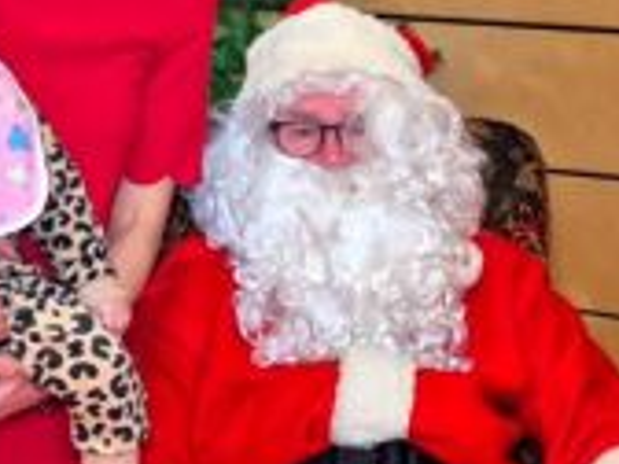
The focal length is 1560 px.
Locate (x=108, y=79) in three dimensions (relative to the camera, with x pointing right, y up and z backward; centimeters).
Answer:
(-24, 19, -195)

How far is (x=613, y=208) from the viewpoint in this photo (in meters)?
3.25

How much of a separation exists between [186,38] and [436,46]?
1.50m

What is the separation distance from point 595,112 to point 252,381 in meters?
1.40

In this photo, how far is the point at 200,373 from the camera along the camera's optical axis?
6.82ft

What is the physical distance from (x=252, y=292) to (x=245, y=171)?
165 millimetres

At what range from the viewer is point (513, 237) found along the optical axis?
2334 millimetres

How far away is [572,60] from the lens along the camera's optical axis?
10.6 ft

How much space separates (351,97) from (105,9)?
1.25 feet

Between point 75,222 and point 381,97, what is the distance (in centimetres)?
52

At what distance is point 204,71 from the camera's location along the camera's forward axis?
6.65ft

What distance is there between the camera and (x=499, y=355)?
2.10 meters

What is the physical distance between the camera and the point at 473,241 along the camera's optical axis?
221 centimetres

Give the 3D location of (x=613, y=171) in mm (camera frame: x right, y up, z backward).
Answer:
(632, 126, -3229)

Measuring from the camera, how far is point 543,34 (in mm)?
3257

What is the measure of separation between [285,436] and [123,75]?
1.68ft

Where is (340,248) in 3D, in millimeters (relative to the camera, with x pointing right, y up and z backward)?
(42, -22, -2068)

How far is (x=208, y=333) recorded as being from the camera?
6.88 feet
